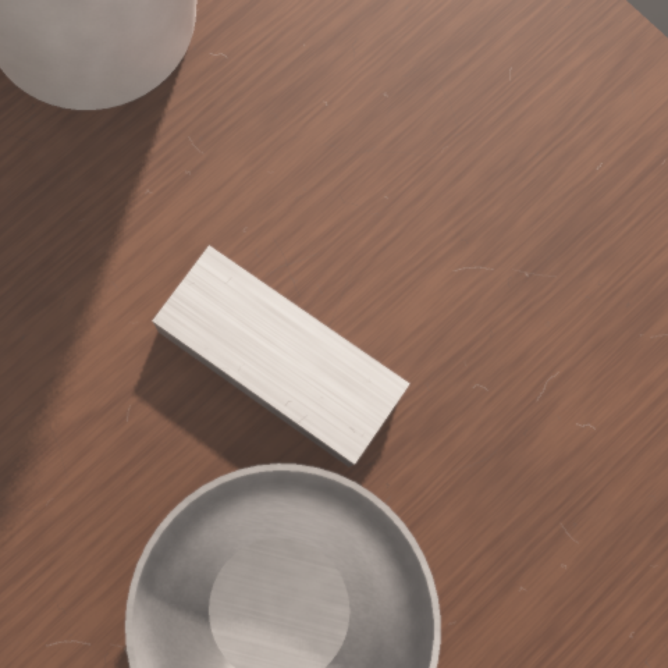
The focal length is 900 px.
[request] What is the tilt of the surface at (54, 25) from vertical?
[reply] 5 degrees
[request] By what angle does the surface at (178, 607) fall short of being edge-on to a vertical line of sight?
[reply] 46 degrees
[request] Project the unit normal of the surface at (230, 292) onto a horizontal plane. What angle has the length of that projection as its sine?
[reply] 0 degrees
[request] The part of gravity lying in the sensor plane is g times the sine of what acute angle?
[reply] 13 degrees
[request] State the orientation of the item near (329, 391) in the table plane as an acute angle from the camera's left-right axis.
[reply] 34 degrees
